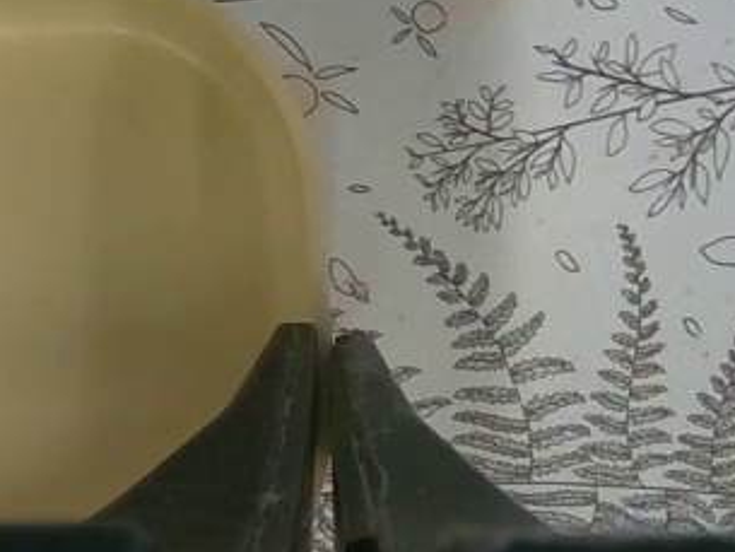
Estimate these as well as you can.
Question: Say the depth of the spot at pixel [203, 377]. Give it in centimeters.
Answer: 18.2 cm.

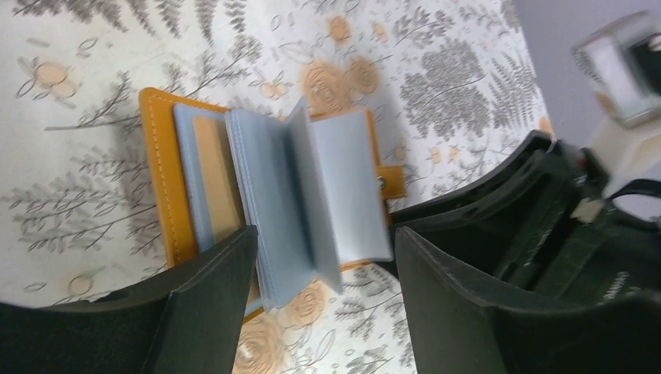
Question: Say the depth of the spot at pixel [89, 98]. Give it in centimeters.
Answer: 15.3 cm.

